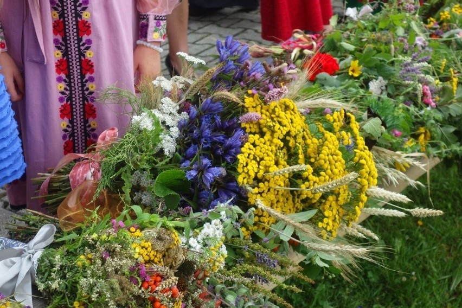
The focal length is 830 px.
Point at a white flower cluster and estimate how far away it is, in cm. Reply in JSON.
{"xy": [166, 121], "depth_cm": 160.5}
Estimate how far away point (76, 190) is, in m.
1.552
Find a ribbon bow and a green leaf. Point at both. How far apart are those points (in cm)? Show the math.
Ribbon bow: at (84, 165), depth ~ 160.7 cm
Green leaf: at (171, 186), depth ~ 155.8 cm
Offset across the image ~ 17.5 cm
Depth offset = 160.7 - 155.8 = 4.9 cm
Distance = sqrt(offset across the image**2 + depth offset**2) = sqrt(17.5**2 + 4.9**2) = 18.2 cm
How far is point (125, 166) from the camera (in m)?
1.567
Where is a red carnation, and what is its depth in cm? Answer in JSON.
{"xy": [321, 65], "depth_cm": 214.9}
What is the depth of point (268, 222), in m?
1.592
